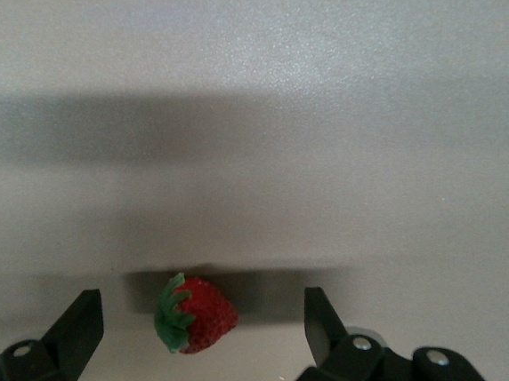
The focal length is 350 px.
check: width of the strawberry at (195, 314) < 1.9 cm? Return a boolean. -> False
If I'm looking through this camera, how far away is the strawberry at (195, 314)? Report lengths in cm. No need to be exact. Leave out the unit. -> 14
